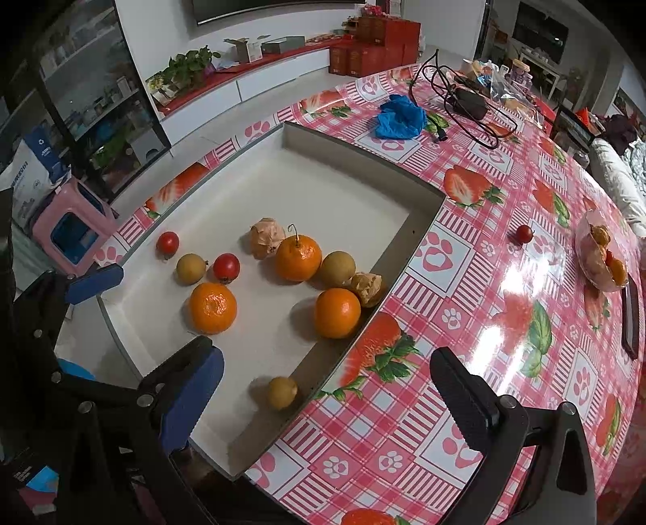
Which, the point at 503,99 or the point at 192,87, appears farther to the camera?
the point at 192,87

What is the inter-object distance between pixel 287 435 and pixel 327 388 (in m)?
0.047

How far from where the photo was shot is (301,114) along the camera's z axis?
0.298 meters

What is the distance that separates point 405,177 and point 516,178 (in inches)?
8.56

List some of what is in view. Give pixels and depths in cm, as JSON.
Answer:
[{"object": "small brown fruit", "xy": [283, 393], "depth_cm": 14.9}]

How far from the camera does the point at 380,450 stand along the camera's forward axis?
0.476 feet

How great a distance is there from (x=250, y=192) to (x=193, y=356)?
0.680ft

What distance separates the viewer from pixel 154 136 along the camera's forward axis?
99.1cm

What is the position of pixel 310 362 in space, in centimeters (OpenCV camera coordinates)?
(-1.1, 6.3, 17.5)

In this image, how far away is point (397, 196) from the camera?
239 millimetres

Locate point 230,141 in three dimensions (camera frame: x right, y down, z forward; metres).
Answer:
(-0.113, -0.160, 0.249)

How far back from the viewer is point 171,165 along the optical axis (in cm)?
111.4

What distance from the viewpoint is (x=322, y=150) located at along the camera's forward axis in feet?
0.843

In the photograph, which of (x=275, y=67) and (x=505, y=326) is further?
(x=275, y=67)

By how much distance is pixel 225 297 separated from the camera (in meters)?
0.168

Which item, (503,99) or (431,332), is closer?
(431,332)

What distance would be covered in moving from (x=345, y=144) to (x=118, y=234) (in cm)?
26.7

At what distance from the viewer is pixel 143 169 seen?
107.0 centimetres
